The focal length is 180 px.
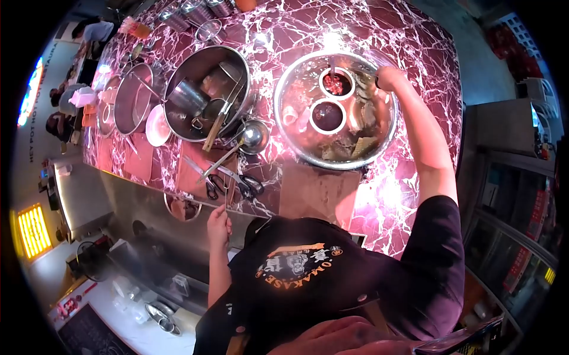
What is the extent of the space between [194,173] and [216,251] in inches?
13.89

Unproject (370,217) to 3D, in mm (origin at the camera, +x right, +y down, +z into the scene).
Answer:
(302, 134, 631)

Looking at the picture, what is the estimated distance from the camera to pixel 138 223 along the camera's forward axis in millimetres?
1577

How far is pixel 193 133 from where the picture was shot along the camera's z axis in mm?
633

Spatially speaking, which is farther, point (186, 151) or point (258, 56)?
point (186, 151)

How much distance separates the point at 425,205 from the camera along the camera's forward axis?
257 mm

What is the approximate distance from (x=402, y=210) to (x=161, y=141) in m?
1.01

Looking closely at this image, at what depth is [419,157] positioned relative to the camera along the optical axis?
31.0 cm

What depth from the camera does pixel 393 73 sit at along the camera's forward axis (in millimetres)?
343

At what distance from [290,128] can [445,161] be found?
47.7 centimetres

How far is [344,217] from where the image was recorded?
2.080 ft

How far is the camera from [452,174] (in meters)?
0.25

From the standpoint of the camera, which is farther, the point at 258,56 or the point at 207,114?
the point at 207,114

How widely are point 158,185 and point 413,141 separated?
0.97 metres

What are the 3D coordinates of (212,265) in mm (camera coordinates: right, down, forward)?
(-219, 238, 444)

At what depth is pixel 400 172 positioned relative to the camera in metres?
0.59

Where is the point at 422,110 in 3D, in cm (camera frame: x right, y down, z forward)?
(28.5, -15.3, 29.5)

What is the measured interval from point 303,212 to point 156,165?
691 mm

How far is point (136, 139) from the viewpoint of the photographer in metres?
0.66

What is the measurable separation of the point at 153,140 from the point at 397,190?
1005 millimetres
